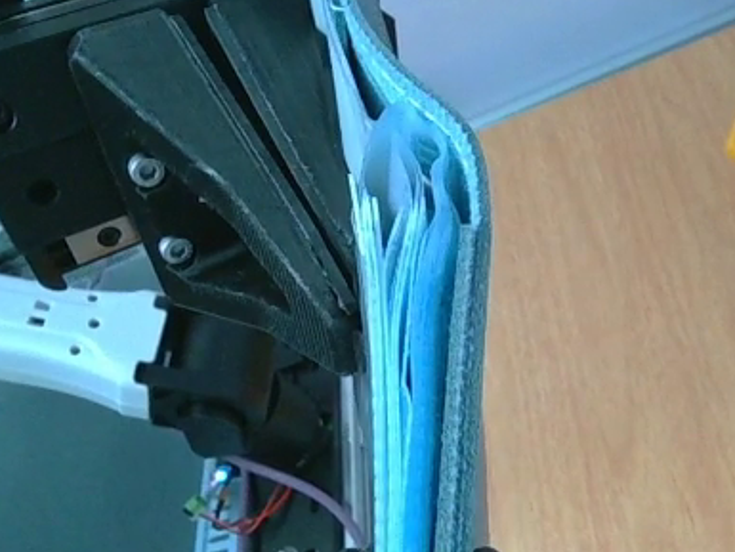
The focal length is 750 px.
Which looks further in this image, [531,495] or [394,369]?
[531,495]

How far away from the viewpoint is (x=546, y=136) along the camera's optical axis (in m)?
0.589

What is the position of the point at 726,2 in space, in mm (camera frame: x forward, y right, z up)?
(613, 296, 226)

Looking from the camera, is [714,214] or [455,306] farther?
[714,214]

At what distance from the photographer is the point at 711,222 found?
0.474 m

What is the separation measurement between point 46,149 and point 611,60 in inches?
22.66

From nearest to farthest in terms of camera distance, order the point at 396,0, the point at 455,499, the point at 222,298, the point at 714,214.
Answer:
1. the point at 455,499
2. the point at 222,298
3. the point at 714,214
4. the point at 396,0

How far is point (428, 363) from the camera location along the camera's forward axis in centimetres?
7.2

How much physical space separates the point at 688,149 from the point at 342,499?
1.105 ft

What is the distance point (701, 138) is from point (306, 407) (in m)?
0.330

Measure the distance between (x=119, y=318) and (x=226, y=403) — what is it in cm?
7.8

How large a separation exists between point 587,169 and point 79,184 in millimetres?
443

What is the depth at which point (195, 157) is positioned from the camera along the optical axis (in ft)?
0.443

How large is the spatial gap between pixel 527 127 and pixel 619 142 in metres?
0.083

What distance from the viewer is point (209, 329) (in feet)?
1.444

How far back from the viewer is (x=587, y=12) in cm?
62.4

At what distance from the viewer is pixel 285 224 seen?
0.129 metres

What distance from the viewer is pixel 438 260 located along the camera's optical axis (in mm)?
74

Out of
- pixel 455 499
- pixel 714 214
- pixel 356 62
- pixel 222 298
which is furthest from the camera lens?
pixel 714 214

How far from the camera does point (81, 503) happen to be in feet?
2.043

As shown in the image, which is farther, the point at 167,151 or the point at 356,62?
the point at 167,151

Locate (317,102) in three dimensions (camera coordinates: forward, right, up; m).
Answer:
(0.140, -0.009, 0.032)

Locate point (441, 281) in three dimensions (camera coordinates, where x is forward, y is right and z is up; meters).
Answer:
(0.074, 0.007, -0.001)
